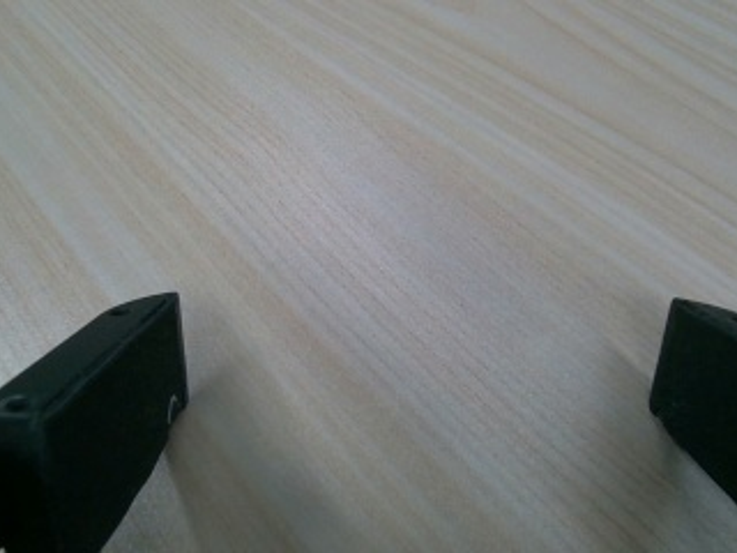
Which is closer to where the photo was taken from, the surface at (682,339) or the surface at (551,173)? surface at (682,339)
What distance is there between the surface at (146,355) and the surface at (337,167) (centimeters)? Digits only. 7.2
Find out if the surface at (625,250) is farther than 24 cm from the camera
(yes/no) No.
